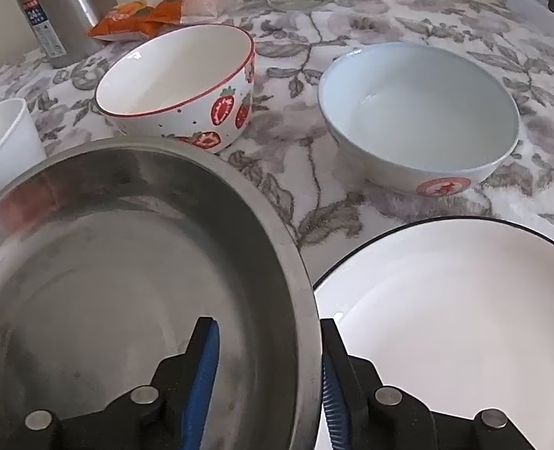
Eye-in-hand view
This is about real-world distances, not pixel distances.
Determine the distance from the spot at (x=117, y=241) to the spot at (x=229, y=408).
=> 0.103m
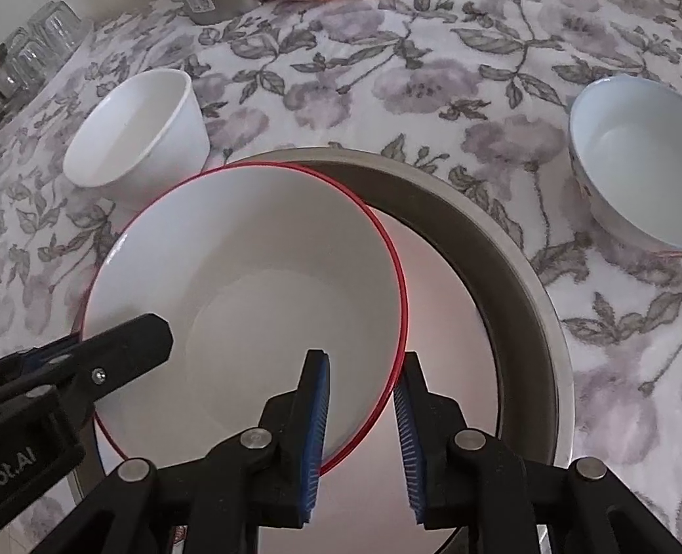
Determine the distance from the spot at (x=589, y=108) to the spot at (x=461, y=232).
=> 0.118m
